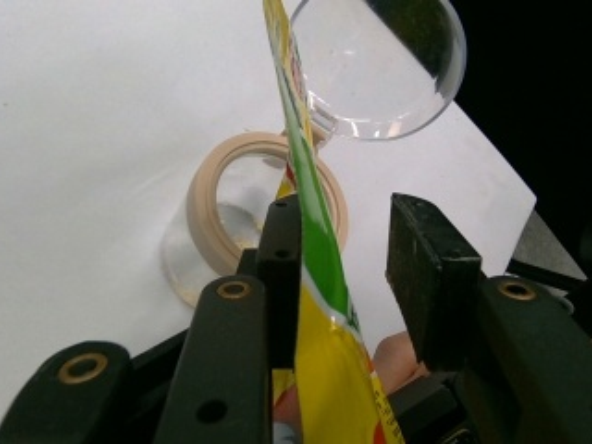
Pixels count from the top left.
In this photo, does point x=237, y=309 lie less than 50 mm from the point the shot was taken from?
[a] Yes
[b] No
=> [b]
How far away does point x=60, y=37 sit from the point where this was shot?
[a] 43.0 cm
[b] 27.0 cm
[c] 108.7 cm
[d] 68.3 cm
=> [b]
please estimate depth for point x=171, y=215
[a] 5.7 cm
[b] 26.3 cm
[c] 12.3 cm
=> [b]
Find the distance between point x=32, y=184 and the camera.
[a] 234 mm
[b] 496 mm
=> [a]
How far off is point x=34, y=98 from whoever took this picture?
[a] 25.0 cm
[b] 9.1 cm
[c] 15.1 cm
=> [a]
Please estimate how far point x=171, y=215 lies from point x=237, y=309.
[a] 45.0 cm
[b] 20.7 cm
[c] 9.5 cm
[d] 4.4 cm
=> [b]
